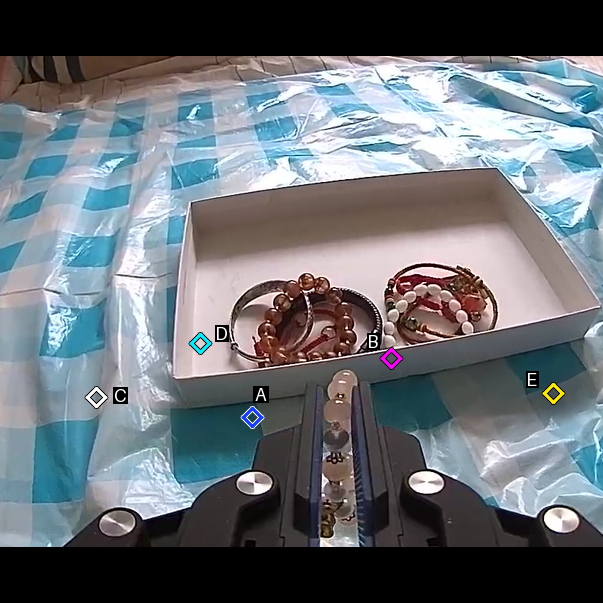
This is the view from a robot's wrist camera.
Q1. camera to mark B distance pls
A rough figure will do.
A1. About 26 cm.

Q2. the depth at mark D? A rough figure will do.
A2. About 31 cm.

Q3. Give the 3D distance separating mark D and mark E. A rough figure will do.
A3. About 25 cm.

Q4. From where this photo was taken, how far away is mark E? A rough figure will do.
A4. About 26 cm.

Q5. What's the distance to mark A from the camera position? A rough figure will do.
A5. About 27 cm.

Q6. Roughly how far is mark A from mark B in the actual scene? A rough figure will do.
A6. About 9 cm.

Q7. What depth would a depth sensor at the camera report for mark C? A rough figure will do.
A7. About 27 cm.

